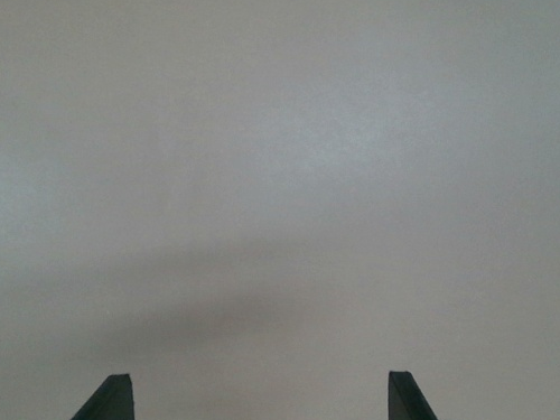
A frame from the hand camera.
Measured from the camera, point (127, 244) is 24.6 in away.
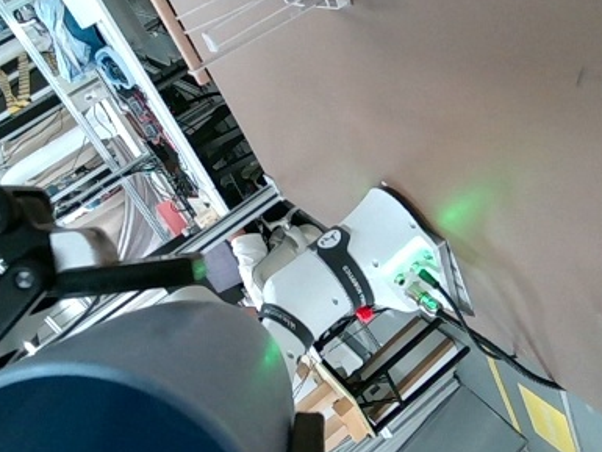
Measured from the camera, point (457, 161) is 27.9 in away.
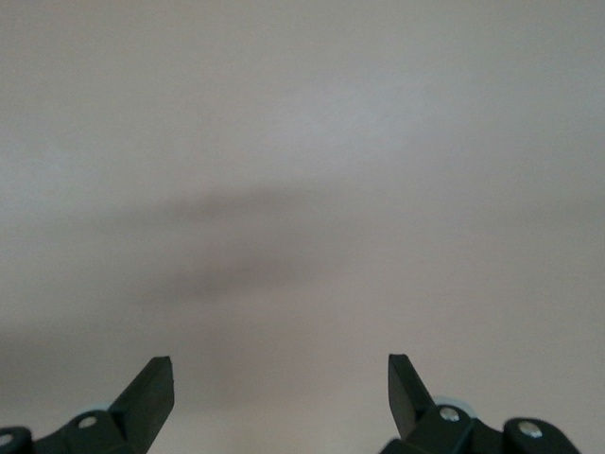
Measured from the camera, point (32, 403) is 22.3 in away.
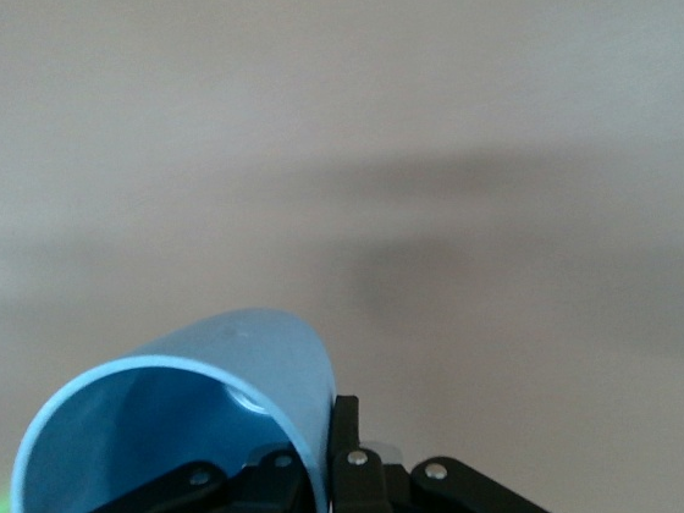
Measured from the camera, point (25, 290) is 22.3 in away.
